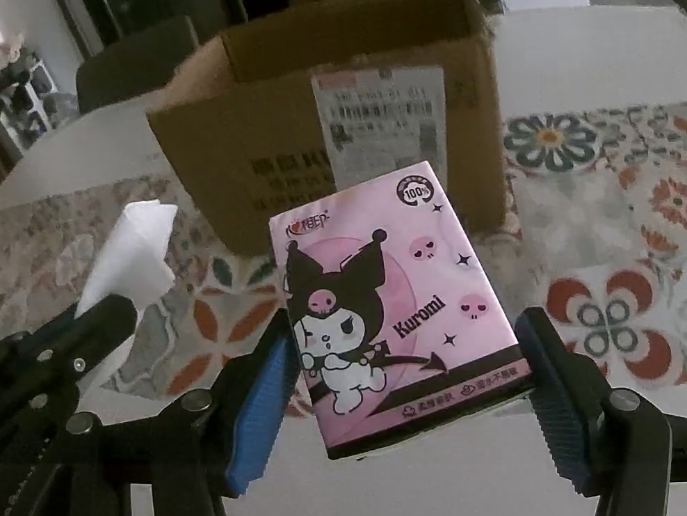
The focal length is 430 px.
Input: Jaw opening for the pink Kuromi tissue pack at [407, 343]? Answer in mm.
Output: Best guess: 49 mm.
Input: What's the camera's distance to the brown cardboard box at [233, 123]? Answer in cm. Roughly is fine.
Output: It's 25 cm away.
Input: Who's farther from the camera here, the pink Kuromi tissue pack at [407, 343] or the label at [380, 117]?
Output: The label.
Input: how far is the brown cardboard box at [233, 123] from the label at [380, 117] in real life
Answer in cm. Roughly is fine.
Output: roughly 9 cm
